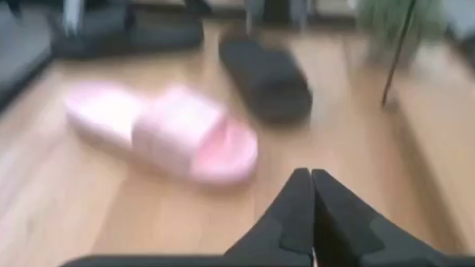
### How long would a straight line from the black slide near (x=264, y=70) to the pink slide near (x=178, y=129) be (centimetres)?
15.5 centimetres or so.

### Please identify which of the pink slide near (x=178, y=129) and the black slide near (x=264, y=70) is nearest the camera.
The pink slide is closest.

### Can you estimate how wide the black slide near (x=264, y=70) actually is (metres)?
I'd say 0.087 metres.

